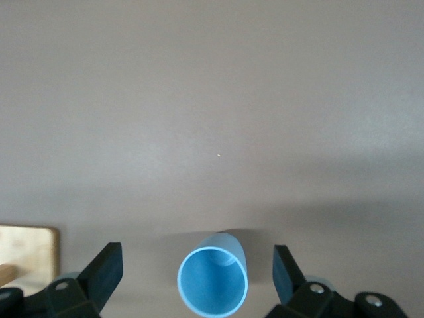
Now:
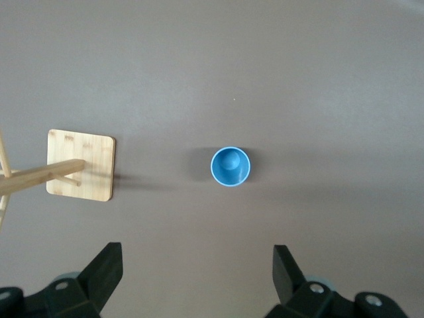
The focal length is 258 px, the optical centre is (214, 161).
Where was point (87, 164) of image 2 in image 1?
[20, 271]
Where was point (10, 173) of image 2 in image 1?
out of view
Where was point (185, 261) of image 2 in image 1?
out of view
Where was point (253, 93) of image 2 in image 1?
[247, 143]
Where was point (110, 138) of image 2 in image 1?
[49, 231]
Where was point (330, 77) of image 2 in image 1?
[369, 102]
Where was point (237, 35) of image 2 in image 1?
[212, 61]
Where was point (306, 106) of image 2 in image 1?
[335, 152]
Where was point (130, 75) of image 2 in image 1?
[71, 139]
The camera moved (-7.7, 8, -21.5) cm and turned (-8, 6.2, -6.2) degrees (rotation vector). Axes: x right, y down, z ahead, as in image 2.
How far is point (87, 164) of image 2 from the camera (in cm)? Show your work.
In image 1: (20, 271)
Lens distortion: small
Corrected for the turn = (20, 271) rotated by (8, -6.2, 6.2) degrees = (-27, 215)
Parallax in x = -27 - 87 = -114 px
Pixels from centre = -27 - 214 = -241 px
Depth = (focal length × move right - pixels from centre × move ahead) / parallax = (258 × (-7.7) - (-241) × (-21.5)) / (-114) = (-1986.6 - 5181.5) / (-114) = -7168.1 / (-114) = 62.9 cm
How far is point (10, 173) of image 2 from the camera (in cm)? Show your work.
In image 1: out of view, so can't triangulate
Depth ≈ 40.7 cm
